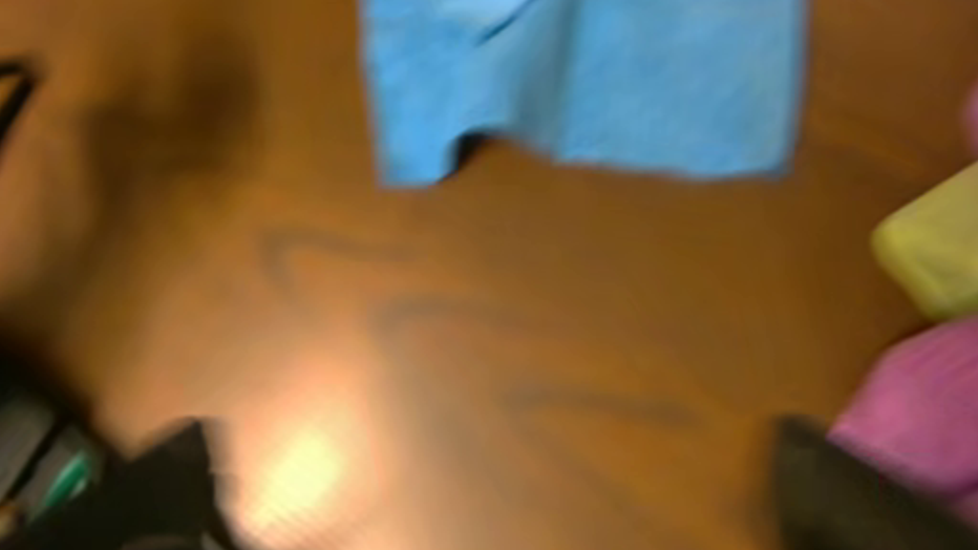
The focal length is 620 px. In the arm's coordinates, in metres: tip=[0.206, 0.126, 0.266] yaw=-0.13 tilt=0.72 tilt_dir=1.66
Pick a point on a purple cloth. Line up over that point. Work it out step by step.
Purple cloth: at (971, 419)
Going straight down, the gripper lands at: (576, 425)
Gap right in the picture ~ 0.198 m
Gap up in the picture ~ 0.006 m
Picture right, in the arm's axes = (cos(yaw), sin(yaw)) = (cos(-0.13), sin(-0.13)) = (0.992, -0.130)
Picture up, in the arm's axes = (-sin(yaw), cos(yaw)) = (0.130, 0.992)
Move = gap right * picture right + gap up * picture up = 0.198 * (0.992, -0.130) + 0.006 * (0.130, 0.992) = (0.197, -0.020) m
Goal = tip + move = (0.206, 0.126) + (0.197, -0.020) = (0.403, 0.106) m
Distance to move = sqrt(0.197**2 + (-0.020)**2) = 0.198 m
Already lined up (within 0.02 m)? 0.198 >= 0.02, so no
